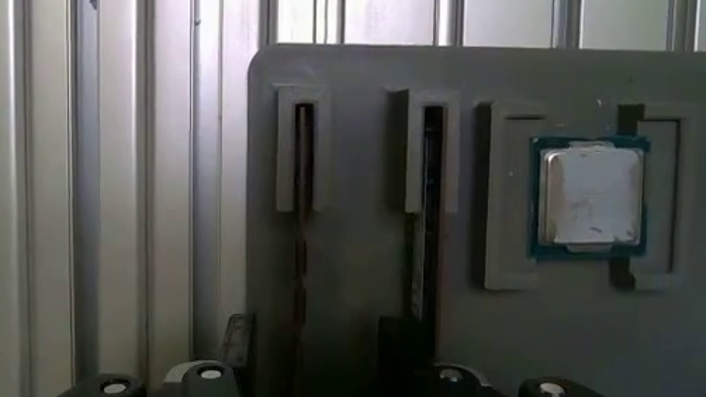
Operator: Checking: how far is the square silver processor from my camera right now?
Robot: 16.5cm
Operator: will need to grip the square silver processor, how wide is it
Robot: 3.2cm
